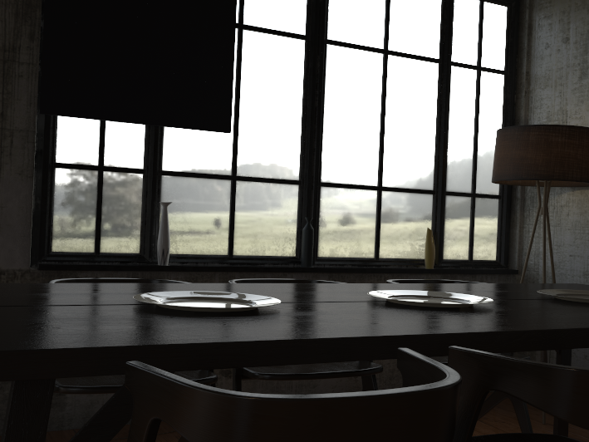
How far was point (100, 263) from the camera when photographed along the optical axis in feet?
15.0

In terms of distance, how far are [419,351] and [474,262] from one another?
3.98 metres

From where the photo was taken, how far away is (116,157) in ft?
15.3

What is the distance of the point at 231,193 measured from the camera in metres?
5.02

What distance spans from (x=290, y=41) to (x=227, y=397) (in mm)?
4145

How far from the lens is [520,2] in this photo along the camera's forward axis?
6.16 meters

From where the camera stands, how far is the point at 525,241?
6056 mm

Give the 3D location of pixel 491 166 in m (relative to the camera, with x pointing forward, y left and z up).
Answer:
(6.06, -1.63, 0.45)

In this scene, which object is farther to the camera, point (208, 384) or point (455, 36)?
point (455, 36)

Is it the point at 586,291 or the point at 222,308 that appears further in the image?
the point at 586,291

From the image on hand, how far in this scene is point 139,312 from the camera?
238 cm

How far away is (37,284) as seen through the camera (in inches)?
124

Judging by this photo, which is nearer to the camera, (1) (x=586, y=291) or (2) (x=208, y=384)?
(2) (x=208, y=384)

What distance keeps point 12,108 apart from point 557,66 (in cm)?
406

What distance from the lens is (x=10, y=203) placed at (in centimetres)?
430

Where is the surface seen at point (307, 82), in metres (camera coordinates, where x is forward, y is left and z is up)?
(5.26, -0.10, 0.99)

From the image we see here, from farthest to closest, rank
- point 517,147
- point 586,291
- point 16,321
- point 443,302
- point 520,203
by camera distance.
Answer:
point 520,203
point 517,147
point 586,291
point 443,302
point 16,321

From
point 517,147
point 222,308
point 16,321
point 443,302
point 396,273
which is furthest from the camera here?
point 396,273

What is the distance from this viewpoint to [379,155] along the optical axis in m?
5.56

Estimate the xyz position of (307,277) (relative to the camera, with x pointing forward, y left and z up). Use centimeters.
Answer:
(519, -9, -40)

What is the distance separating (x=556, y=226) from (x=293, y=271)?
7.21ft

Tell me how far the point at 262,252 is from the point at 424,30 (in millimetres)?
2192

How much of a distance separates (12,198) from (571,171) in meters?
3.59
